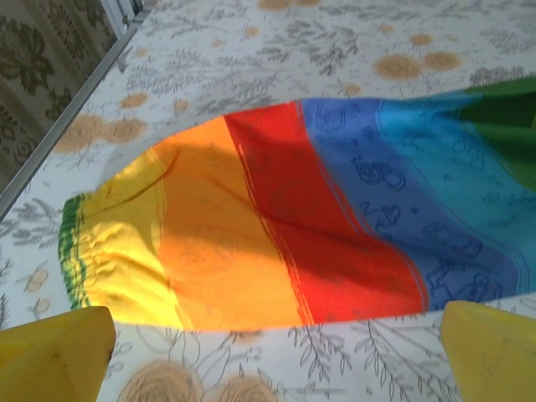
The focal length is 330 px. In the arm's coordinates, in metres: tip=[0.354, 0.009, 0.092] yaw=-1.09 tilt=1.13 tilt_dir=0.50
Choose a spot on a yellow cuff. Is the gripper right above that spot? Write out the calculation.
Yellow cuff: at (92, 251)
Going straight down, the gripper lands at: (286, 374)
Gap right in the image ≈ -0.098 m
Gap up in the image ≈ 0.054 m
Image right, in the arm's axes = (cos(yaw), sin(yaw)) = (cos(-1.09), sin(-1.09)) = (0.462, -0.887)
Image up, in the arm's axes = (-sin(yaw), cos(yaw)) = (0.887, 0.462)
Move = gap right × image right + gap up × image up = -0.098 × (0.462, -0.887) + 0.054 × (0.887, 0.462) = (0.003, 0.112) m
Goal = tip + move = (0.354, 0.009) + (0.003, 0.112) = (0.357, 0.121) m
Distance to move = √(0.003² + 0.112²) = 0.112 m
Lined up (within 0.02 m)? 0.112 ≥ 0.02, so no
